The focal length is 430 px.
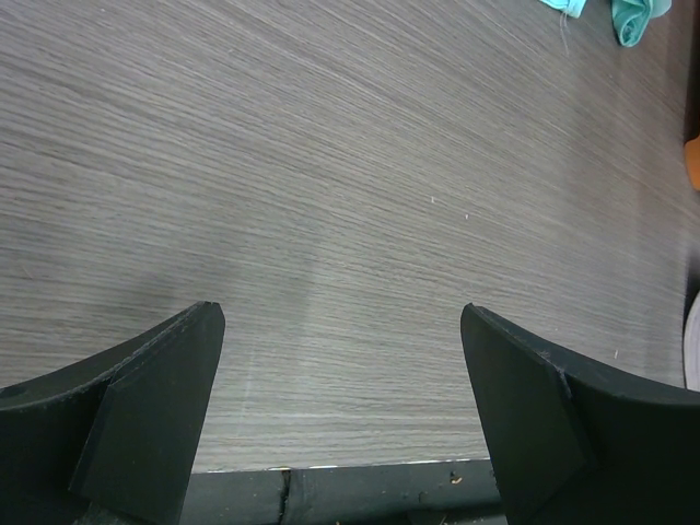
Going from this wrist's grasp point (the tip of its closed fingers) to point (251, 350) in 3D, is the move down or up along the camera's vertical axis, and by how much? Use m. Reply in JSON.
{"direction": "down", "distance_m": 0.025}

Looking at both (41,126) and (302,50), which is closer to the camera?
(41,126)

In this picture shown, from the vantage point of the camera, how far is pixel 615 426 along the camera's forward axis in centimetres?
6.5

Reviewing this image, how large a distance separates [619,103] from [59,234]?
19.65 inches

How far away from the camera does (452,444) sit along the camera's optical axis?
297 mm

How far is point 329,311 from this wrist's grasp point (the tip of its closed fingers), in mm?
96

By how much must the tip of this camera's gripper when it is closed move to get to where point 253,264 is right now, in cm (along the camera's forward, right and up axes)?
(7.0, -4.7, 1.9)

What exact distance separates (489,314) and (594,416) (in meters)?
0.060

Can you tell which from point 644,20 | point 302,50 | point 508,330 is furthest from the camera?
point 644,20

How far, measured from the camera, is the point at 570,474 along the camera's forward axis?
0.078 meters

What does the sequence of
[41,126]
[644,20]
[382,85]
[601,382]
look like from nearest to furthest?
[601,382]
[41,126]
[382,85]
[644,20]

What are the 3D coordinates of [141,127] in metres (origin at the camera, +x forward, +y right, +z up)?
(0.192, -0.094, 0.062)

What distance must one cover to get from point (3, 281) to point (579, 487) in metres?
0.199

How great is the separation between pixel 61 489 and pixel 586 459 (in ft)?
0.283

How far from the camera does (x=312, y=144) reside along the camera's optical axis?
0.240m

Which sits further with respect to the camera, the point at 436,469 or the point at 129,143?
the point at 436,469

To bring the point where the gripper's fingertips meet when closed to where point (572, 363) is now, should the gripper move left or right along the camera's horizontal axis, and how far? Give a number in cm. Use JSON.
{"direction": "right", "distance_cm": 5.1}

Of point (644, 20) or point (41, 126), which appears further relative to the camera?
point (644, 20)

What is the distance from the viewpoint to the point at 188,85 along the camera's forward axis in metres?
0.203

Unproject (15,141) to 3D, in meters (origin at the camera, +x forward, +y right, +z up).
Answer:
(0.167, -0.132, 0.048)

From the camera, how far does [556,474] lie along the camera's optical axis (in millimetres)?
84

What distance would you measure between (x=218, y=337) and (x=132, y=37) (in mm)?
144

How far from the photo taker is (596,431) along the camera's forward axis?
0.070 meters

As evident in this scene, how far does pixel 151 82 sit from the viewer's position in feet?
0.638

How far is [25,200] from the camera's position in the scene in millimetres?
168

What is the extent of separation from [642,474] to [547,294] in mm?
324

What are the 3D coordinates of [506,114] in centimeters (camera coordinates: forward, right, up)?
(33.5, 12.2, 11.8)
